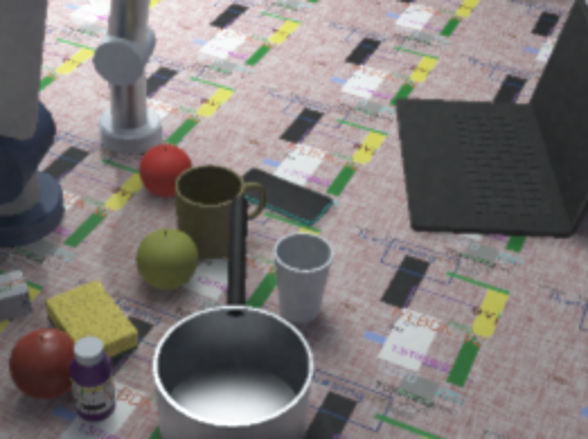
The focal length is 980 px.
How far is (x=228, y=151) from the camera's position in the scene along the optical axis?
4.930 ft

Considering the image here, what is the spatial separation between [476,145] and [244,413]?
2.092 ft

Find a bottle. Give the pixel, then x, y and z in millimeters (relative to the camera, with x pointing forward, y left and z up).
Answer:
(93, 381), at (1048, 215, -174)

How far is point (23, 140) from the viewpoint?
1244mm

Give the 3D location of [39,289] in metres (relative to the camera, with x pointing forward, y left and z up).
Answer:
(1.250, 0.326, -0.089)

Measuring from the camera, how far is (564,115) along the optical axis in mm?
1468

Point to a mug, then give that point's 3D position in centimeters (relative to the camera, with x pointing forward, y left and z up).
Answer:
(210, 219), at (126.6, 10.8, 0.0)

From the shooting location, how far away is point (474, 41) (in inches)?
71.31

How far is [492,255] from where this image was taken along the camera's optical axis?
1345mm

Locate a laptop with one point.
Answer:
[521, 145]

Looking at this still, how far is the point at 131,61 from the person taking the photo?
1385 mm

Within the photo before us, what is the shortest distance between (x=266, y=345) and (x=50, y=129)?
0.43 metres

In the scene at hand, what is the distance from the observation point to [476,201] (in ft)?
4.64

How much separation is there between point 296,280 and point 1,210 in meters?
0.42

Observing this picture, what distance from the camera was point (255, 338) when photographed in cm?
113.2

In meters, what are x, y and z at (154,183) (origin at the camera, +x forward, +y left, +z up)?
(1.368, 0.196, 0.050)

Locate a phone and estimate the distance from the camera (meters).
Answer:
[287,196], 1.410 meters
